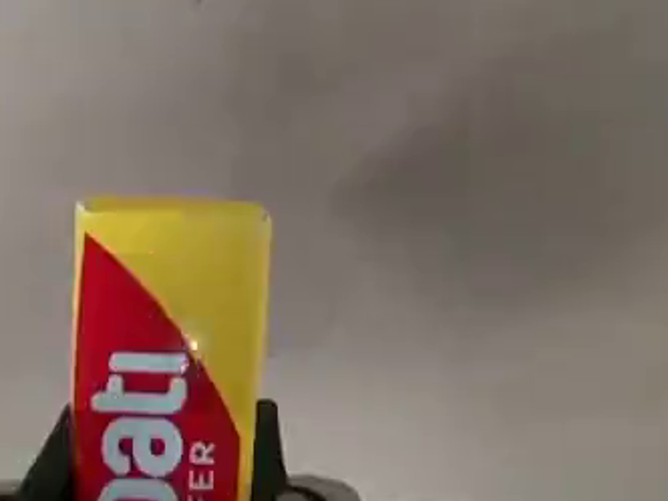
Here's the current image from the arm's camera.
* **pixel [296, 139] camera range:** 0.360 m
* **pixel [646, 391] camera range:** 0.409 m
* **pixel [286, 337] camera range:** 0.437 m
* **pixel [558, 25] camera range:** 0.307 m
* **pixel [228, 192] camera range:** 0.385 m
